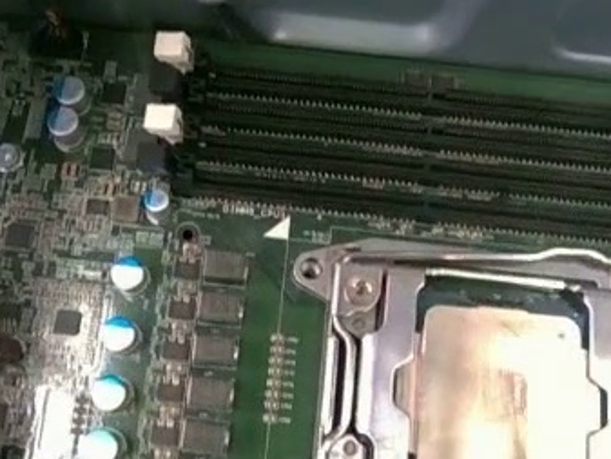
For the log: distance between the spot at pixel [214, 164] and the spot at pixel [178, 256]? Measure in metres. 0.026 metres
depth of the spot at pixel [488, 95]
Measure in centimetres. 19.7 centimetres
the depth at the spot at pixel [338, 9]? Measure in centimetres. 19.4 centimetres
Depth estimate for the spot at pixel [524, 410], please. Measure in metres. 0.170 metres
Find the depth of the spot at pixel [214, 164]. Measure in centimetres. 18.8 centimetres
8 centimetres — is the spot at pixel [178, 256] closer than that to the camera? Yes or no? no
